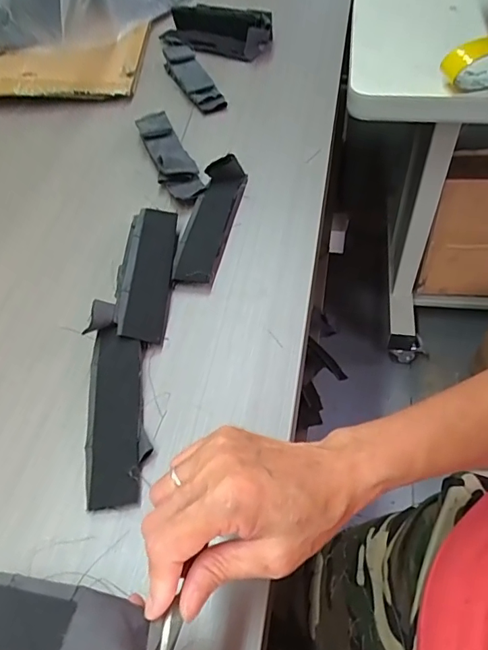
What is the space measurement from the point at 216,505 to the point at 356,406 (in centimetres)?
84.3

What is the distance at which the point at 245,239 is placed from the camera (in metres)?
0.555

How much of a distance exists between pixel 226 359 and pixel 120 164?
1.194 feet

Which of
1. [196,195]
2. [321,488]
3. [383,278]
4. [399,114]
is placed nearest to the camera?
[321,488]

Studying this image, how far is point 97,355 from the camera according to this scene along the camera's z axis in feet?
1.462

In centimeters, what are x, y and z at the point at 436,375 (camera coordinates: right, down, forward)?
(49.2, 13.1, 119.4)

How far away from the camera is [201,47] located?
2.760 ft

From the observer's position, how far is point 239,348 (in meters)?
0.462

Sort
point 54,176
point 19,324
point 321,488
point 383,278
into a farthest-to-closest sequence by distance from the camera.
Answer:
point 383,278 > point 54,176 > point 19,324 > point 321,488

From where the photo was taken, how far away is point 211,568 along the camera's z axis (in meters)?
0.234

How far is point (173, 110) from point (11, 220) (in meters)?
0.307

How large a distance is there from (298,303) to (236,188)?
0.630 ft

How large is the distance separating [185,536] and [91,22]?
0.896 m

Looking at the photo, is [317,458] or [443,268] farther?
[443,268]

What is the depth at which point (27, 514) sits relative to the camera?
37.2 centimetres

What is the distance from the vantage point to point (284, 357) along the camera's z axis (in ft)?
1.480

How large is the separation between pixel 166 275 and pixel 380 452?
31.8cm

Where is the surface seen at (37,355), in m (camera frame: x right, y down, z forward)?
(-0.206, 0.031, 0.476)

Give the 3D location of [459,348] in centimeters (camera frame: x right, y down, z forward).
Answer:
(55.4, 6.1, 120.4)

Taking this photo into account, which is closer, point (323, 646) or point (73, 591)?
point (73, 591)

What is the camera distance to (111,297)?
48.1 cm

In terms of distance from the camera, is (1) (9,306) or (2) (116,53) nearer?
(1) (9,306)

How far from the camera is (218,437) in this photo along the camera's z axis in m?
0.267
